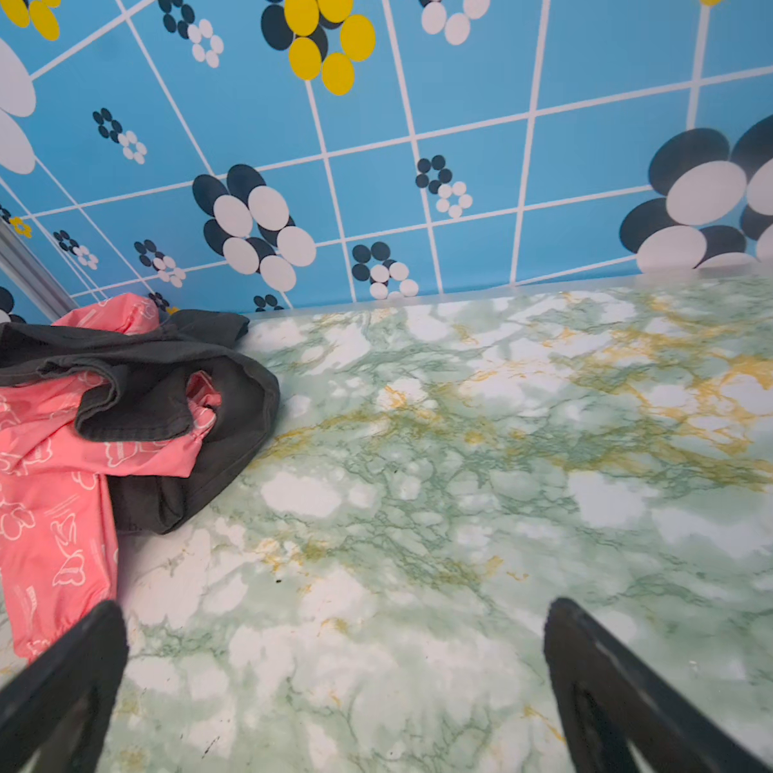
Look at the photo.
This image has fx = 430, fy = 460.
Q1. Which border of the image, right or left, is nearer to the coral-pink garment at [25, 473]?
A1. Left

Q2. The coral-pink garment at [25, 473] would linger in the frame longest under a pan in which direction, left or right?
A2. Left

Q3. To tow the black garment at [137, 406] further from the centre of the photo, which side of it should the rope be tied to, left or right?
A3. Left

